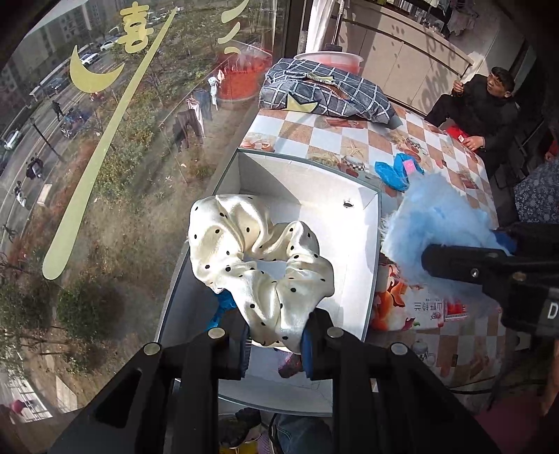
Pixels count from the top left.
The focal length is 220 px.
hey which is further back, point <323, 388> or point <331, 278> Given point <323, 388> and point <331, 278>, the farther one from the lens is point <323, 388>.
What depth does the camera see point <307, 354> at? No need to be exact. The z-distance from the camera to point <307, 354> is 74 millimeters.
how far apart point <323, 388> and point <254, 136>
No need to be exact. Taking depth into account, point <323, 388> and point <254, 136> are 450 millimeters apart.
